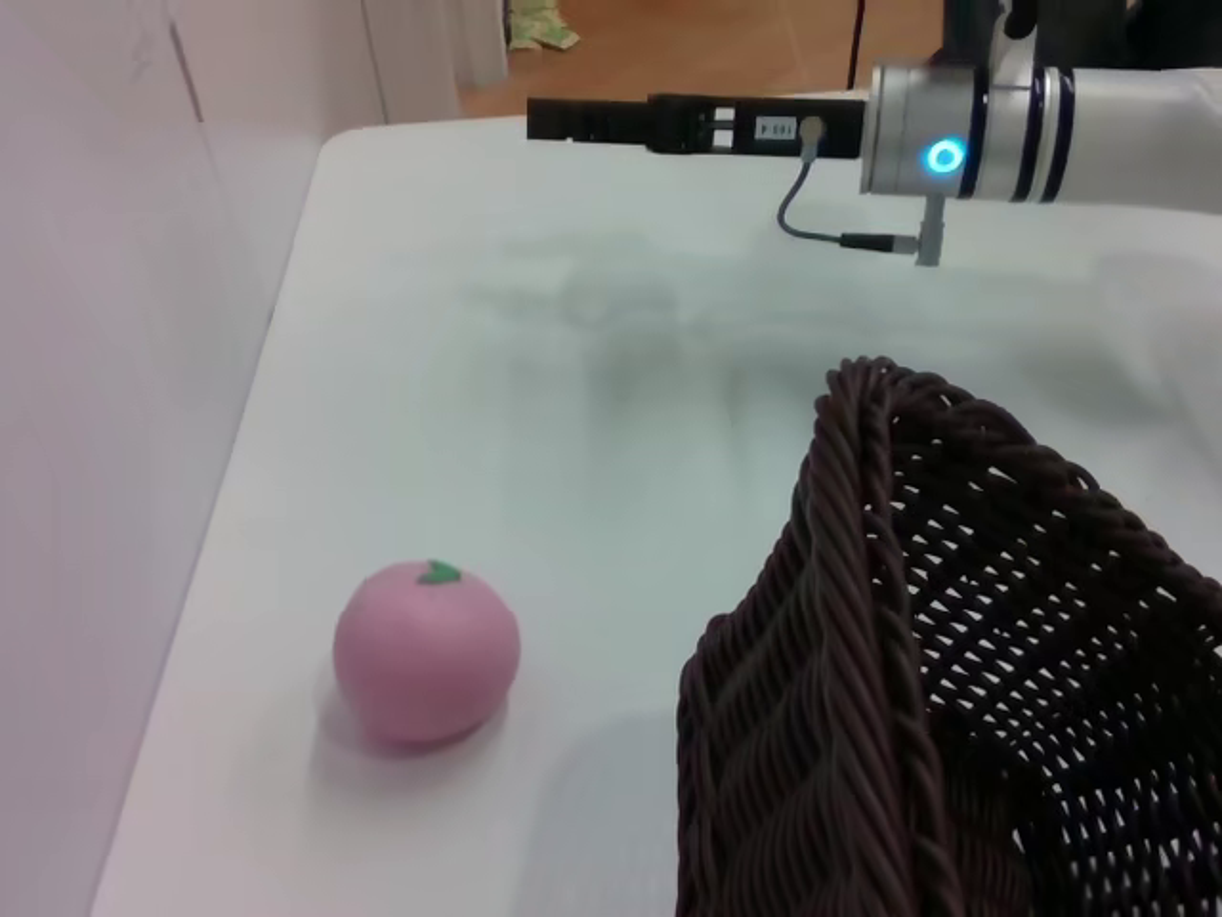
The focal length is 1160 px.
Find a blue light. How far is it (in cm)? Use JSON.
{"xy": [944, 159], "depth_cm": 46.5}
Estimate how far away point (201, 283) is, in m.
0.504
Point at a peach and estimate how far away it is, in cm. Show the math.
Location: (426, 654)
Edge pixels: (333, 658), (520, 658)
Size in the image = 520 − 333 = 187 px
Physical size ≈ 6.4 cm
Distance from the camera = focal length × physical size ÷ size in the image = 1160 × 6.4 ÷ 187 = 39.7 cm
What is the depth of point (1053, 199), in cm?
47.5
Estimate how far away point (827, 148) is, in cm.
47.5
